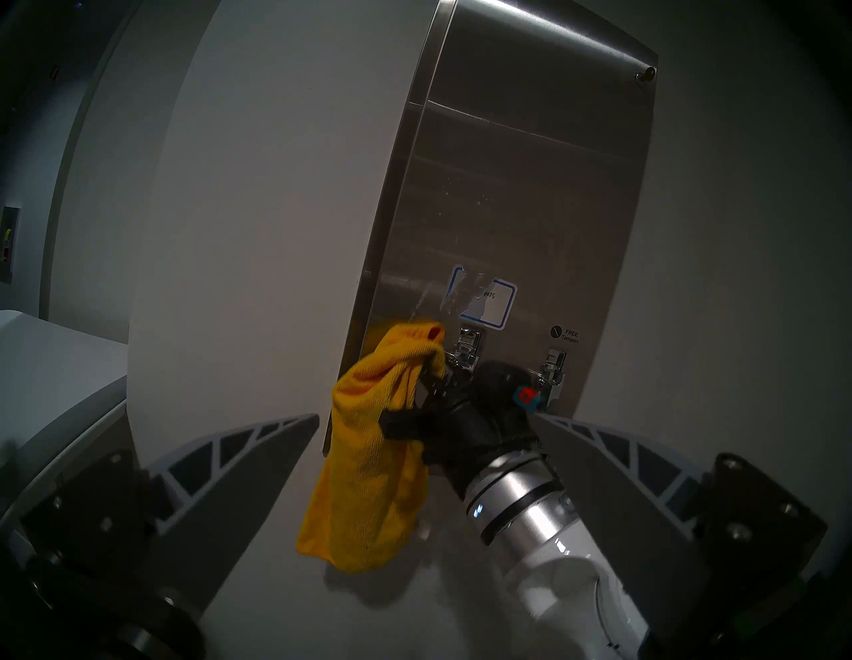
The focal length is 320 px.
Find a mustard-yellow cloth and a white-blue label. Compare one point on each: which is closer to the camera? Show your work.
Mustard-yellow cloth: pixel (368, 496), depth: about 29.6 cm
White-blue label: pixel (489, 310), depth: about 38.5 cm
Comparison: 29.6 < 38.5
Closer to the camera: mustard-yellow cloth
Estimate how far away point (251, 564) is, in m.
0.44
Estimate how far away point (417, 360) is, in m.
0.31
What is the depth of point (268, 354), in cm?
39.5
